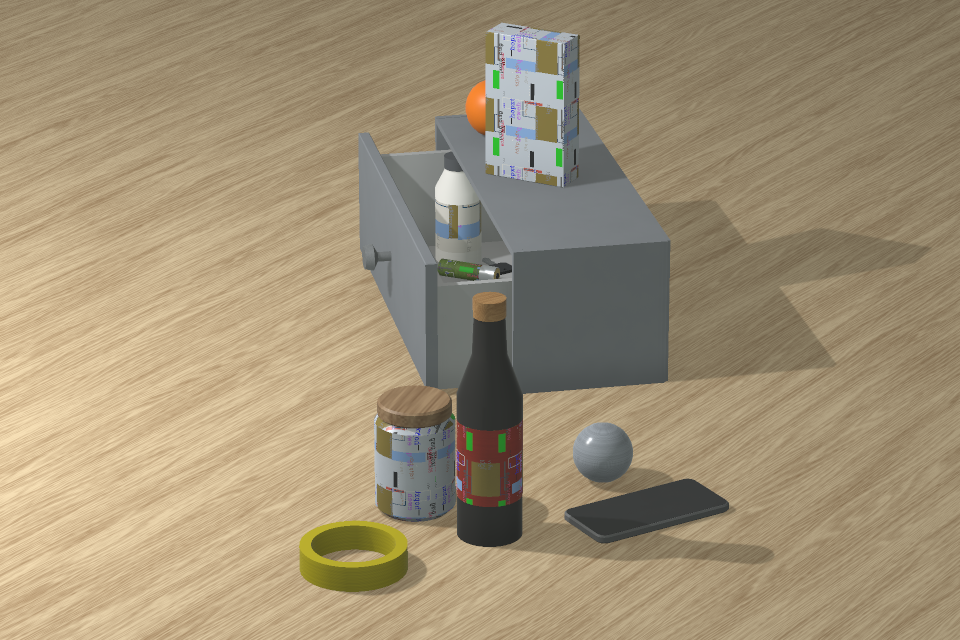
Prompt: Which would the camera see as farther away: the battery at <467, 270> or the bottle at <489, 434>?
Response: battery

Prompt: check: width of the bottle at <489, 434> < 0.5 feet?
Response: Yes

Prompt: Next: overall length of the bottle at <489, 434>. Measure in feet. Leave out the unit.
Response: 0.8

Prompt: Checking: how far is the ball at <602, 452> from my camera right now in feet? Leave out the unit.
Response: 11.5

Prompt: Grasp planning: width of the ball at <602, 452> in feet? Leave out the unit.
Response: 0.2

